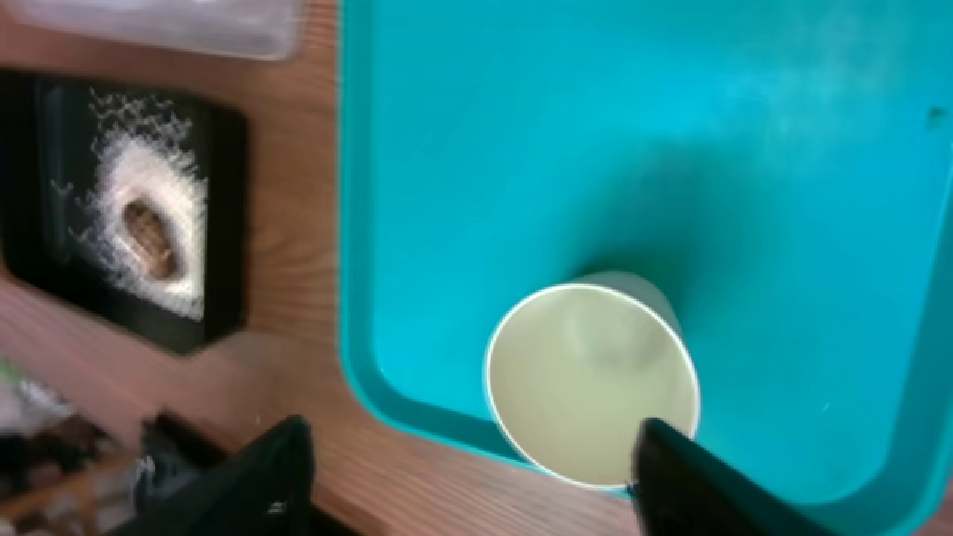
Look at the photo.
**Question:** Which half of the photo could be discarded by mistake without losing the part of the teal tray seen at (775,179), right or left?
1: right
2: left
**Answer:** 2

**Question:** Suppose the left side of the image were blacked out. Would the part of the teal tray seen at (775,179) be hidden?
1: no
2: yes
**Answer:** 1

